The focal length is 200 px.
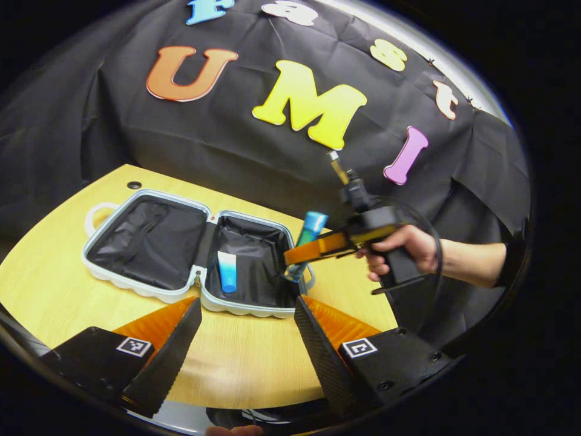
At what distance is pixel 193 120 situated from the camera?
50.7 centimetres

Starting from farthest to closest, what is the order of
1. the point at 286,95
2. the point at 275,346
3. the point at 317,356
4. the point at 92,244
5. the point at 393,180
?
the point at 393,180, the point at 286,95, the point at 275,346, the point at 92,244, the point at 317,356

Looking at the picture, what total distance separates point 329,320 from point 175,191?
0.652 meters

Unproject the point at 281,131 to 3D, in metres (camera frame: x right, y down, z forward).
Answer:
(-0.017, -0.325, 0.576)

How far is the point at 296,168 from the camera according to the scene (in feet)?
2.176

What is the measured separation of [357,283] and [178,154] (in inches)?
32.17

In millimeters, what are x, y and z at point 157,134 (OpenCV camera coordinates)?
(-456, -349, 498)

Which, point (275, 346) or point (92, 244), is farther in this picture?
point (275, 346)

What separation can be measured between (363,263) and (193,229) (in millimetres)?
651

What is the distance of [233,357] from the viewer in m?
0.236

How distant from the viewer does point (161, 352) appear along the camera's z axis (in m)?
0.052

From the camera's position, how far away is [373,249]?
252 millimetres

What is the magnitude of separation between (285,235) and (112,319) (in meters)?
0.483

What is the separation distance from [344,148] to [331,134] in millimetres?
75

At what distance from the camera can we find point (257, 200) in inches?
28.78

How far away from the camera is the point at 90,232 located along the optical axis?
22.7 cm

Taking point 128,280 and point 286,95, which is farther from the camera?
point 286,95

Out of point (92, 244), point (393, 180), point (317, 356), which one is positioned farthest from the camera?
point (393, 180)

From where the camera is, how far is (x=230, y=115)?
1.714 ft

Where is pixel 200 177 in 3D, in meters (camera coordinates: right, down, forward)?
(-0.330, -0.176, 0.640)

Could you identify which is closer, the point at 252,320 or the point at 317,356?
the point at 317,356

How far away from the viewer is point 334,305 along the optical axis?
0.469 meters

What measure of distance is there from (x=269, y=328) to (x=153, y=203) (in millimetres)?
450
